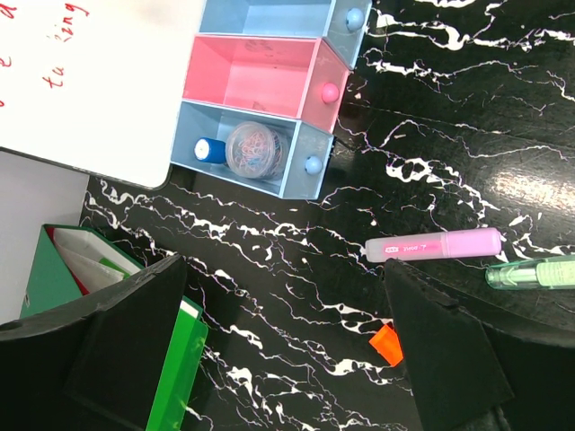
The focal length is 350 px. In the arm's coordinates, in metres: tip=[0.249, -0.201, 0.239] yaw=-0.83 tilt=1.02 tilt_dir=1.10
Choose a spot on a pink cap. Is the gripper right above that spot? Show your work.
Pink cap: pixel (473, 242)
Going straight down, the gripper lands at: (396, 250)
Offset right in the picture: about 0.066 m
Offset up in the picture: about 0.009 m
Picture right, in the arm's axes = (cos(yaw), sin(yaw)) = (cos(-0.83), sin(-0.83)) = (0.675, -0.738)
Picture up, in the arm's axes = (-sin(yaw), cos(yaw)) = (0.738, 0.675)
Move = offset right * picture right + offset up * picture up = 0.066 * (0.675, -0.738) + 0.009 * (0.738, 0.675) = (0.051, -0.043) m
Target = tip + move = (0.249, -0.201) + (0.051, -0.043) = (0.300, -0.244) m
Distance to move = sqrt(0.051^2 + (-0.043)^2) = 0.067 m
Lined up (within 0.02 m)? 0.067 >= 0.02, so no
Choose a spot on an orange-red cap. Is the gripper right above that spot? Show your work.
Orange-red cap: pixel (384, 341)
Going straight down, the gripper lands at: (396, 250)
Offset right in the picture: about -0.012 m
Offset up in the picture: about -0.089 m
Picture right, in the arm's axes = (cos(yaw), sin(yaw)) = (cos(-0.83), sin(-0.83)) = (0.675, -0.738)
Picture up, in the arm's axes = (-sin(yaw), cos(yaw)) = (0.738, 0.675)
Move = offset right * picture right + offset up * picture up = -0.012 * (0.675, -0.738) + (-0.089) * (0.738, 0.675) = (-0.074, -0.051) m
Target = tip + move = (0.249, -0.201) + (-0.074, -0.051) = (0.175, -0.252) m
Distance to move = sqrt((-0.074)^2 + (-0.051)^2) = 0.090 m
Lined up (within 0.02 m)? 0.090 >= 0.02, so no
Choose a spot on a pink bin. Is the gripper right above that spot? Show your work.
Pink bin: pixel (294, 78)
Going straight down, the gripper lands at: (396, 250)
Offset right in the picture: about -0.117 m
Offset up in the picture: about 0.197 m
Picture right, in the arm's axes = (cos(yaw), sin(yaw)) = (cos(-0.83), sin(-0.83)) = (0.675, -0.738)
Picture up, in the arm's axes = (-sin(yaw), cos(yaw)) = (0.738, 0.675)
Move = offset right * picture right + offset up * picture up = -0.117 * (0.675, -0.738) + 0.197 * (0.738, 0.675) = (0.066, 0.219) m
Target = tip + move = (0.249, -0.201) + (0.066, 0.219) = (0.315, 0.018) m
Distance to move = sqrt(0.066^2 + 0.219^2) = 0.229 m
Lined up (within 0.02 m)? 0.229 >= 0.02, so no
